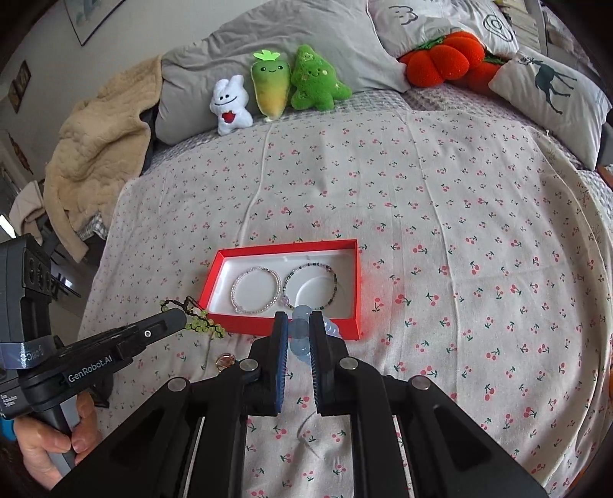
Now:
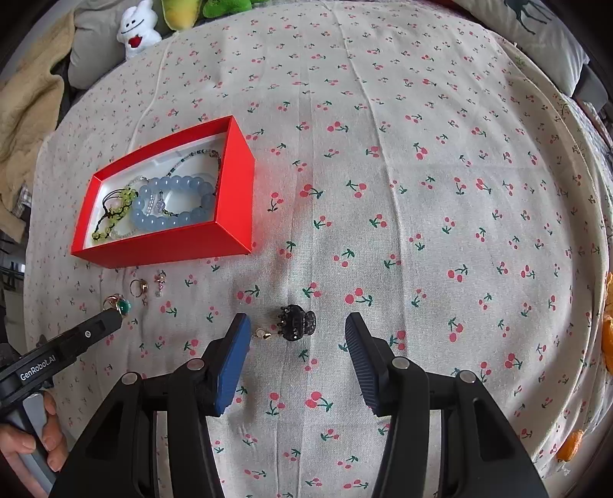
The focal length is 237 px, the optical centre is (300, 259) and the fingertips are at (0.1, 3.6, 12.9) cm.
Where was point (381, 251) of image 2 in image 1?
[445, 342]
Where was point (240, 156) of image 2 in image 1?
[358, 271]
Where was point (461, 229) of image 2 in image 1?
[497, 324]
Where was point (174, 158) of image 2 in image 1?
[303, 259]
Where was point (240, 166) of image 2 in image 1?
[359, 278]
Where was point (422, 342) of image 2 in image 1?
[466, 401]
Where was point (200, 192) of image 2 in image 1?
[329, 293]
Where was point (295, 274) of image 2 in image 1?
[390, 355]
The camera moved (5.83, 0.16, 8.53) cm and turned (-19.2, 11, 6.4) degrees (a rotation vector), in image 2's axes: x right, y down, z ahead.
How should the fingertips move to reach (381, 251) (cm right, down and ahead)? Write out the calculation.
Match in image 1: (445, 342)
Lens distortion: too large to triangulate
Estimated depth ≈ 16.5 cm
Right of the camera ≈ 5.9 cm
Down from the camera ≈ -0.6 cm
From the fingertips = (right, down, depth) - fingertips = (5.9, -0.6, 16.5) - (0.1, 3.6, 12.9) = (5.8, -4.2, 3.6) cm
If I closed now, would that point be between the fingertips? no
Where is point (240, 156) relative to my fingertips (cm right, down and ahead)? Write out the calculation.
Match in image 1: (358, 271)
Lens distortion: too large to triangulate
Estimated depth ≈ 16.7 cm
Right of the camera ≈ -4.7 cm
Down from the camera ≈ -7.9 cm
From the fingertips = (right, down, depth) - fingertips = (-4.7, -7.9, 16.7) - (0.1, 3.6, 12.9) = (-4.8, -11.5, 3.8) cm
If I closed now, would that point be between the fingertips? no
